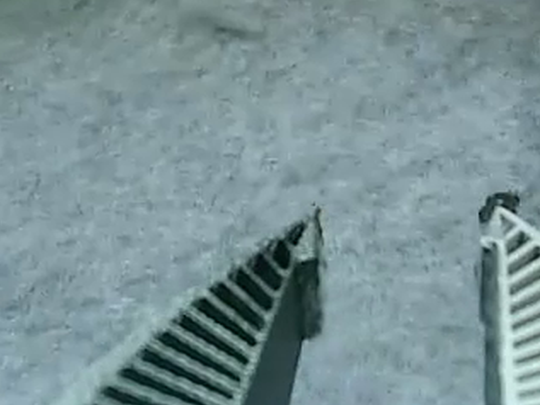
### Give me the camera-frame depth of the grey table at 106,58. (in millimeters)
Approx. 306 millimeters

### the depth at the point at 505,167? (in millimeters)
Approx. 231 millimeters

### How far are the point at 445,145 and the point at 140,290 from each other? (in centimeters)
Approx. 10.6 centimeters

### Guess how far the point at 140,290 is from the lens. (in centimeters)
Approx. 24.9 centimeters

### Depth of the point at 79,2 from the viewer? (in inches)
Approx. 12.9 inches

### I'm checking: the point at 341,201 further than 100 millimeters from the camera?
Yep

